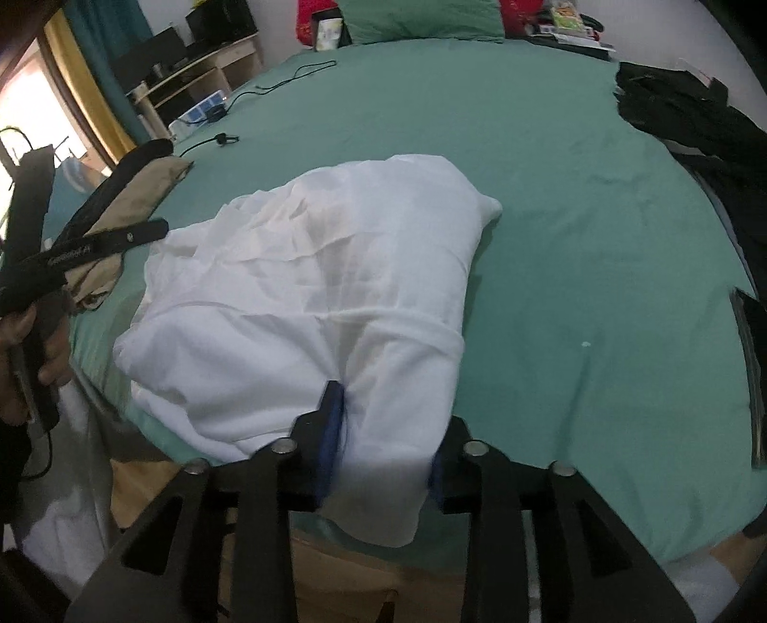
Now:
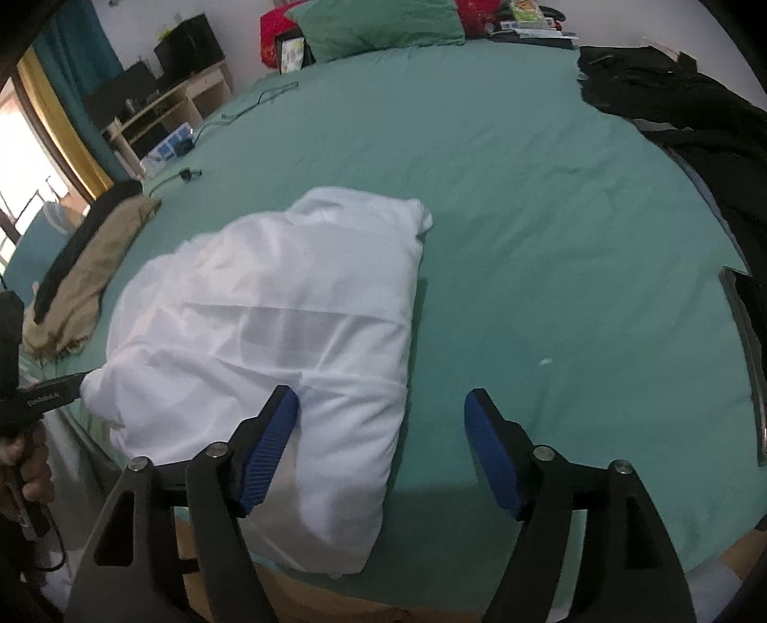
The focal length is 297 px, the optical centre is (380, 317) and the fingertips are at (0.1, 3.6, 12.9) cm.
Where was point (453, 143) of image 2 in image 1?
[501, 139]
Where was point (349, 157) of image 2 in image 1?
[397, 138]
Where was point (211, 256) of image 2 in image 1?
[276, 209]
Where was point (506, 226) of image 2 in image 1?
[553, 223]
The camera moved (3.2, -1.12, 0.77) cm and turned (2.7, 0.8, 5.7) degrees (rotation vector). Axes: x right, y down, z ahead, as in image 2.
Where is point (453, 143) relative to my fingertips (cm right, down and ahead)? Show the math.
In image 1: (501, 139)
Lens distortion: too large to triangulate
Depth by eye ≈ 25.4 cm
Right of the camera ≈ 7.3 cm
Down from the camera ≈ -17.6 cm
From the fingertips = (right, down, depth) - fingertips = (7.3, -17.6, 25.4) - (0.1, 3.6, 12.9) = (7.2, -21.2, 12.5) cm
Between the fingers? no
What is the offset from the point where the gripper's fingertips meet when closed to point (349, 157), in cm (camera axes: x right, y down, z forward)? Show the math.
In image 1: (397, 138)
Lens distortion: too large to triangulate
Depth by eye ≈ 27.9 cm
Right of the camera ≈ -3.3 cm
Down from the camera ≈ -16.9 cm
From the fingertips = (right, down, depth) - fingertips = (-3.3, -16.9, 27.9) - (0.1, 3.6, 12.9) = (-3.4, -20.5, 15.0) cm
Between the fingers? no
